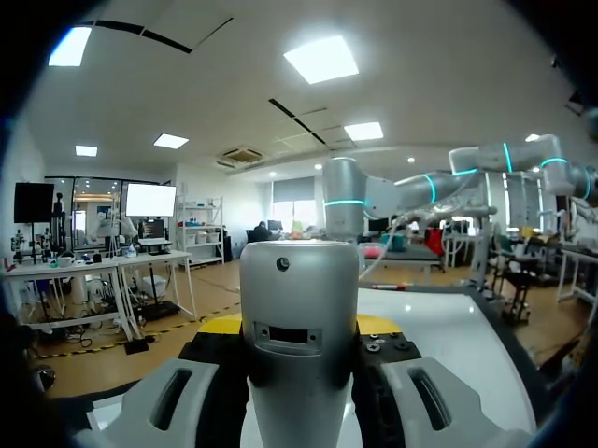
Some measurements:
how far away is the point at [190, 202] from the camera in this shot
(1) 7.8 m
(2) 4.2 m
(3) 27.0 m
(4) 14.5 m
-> 2
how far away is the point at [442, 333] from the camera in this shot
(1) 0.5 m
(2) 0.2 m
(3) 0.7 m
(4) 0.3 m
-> 4
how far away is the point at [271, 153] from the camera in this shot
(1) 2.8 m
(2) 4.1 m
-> 2
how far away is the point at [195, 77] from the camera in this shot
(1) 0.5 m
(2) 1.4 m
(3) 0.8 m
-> 2
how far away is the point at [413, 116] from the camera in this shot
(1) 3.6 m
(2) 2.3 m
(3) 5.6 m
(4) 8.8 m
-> 2
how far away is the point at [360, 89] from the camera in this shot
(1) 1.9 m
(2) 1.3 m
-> 1
